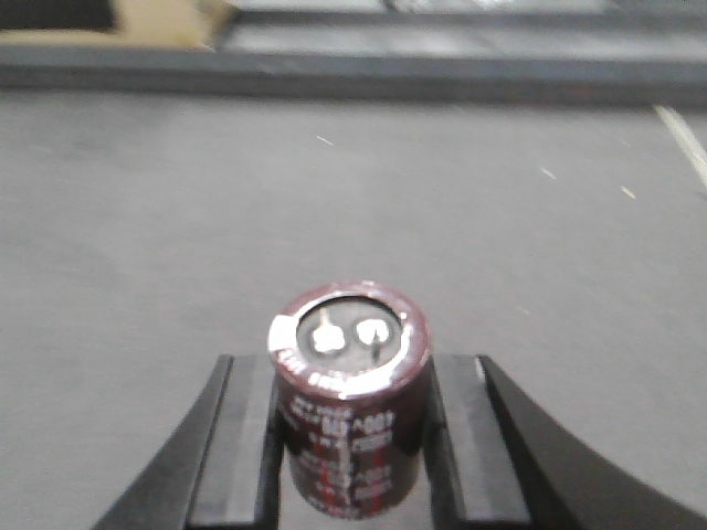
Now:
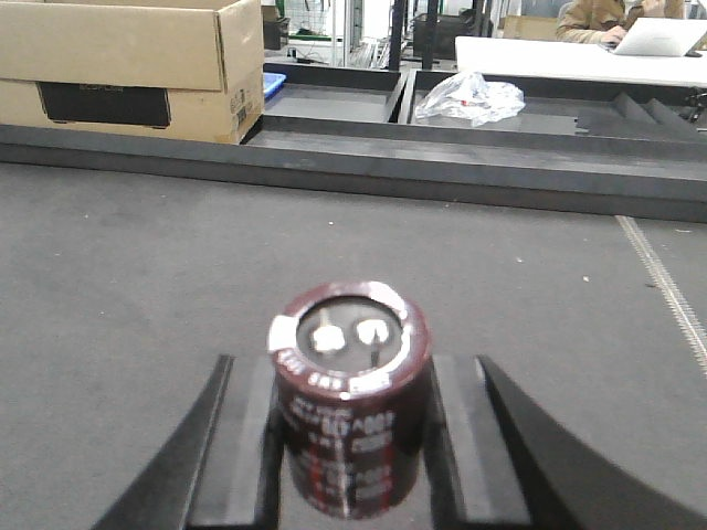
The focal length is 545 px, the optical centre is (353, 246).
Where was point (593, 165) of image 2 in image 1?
[626, 46]
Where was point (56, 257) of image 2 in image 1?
[11, 203]
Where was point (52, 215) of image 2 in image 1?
[3, 150]
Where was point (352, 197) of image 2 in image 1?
[349, 105]
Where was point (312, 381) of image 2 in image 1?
moved
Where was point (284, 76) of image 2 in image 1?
out of view
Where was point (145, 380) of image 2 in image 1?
[122, 352]
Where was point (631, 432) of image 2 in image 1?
[687, 380]
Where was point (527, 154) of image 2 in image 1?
[548, 36]
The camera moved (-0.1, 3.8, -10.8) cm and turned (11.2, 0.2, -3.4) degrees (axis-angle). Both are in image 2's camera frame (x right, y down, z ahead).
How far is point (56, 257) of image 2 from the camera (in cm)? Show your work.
In image 1: (11, 203)
Lens distortion: small
Without the rotation = (11, 203) rotated by (-11.2, -0.2, 3.4) degrees = (8, 289)
Parallax in x = 8 − 56 = -48 px
Pixels from centre = 8 − 353 = -345 px
Depth = (focal length × move right − pixels from centre × move ahead) / parallax = (545 × (-0.1) − (-345) × (-10.8)) / (-48) = (-54.5 − 3726) / (-48) = -3780.5 / (-48) = 78.8 cm
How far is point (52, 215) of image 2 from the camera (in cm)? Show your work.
In image 1: (3, 150)
Lens distortion: small
Without the rotation = (3, 150) rotated by (-11.2, -0.2, 3.4) degrees = (10, 237)
Parallax in x = 10 − 52 = -42 px
Pixels from centre = 10 − 353 = -343 px
Depth = (focal length × move right − pixels from centre × move ahead) / parallax = (545 × (-0.1) − (-343) × (-10.8)) / (-42) = (-54.5 − 3704.4) / (-42) = -3758.9 / (-42) = 89.5 cm
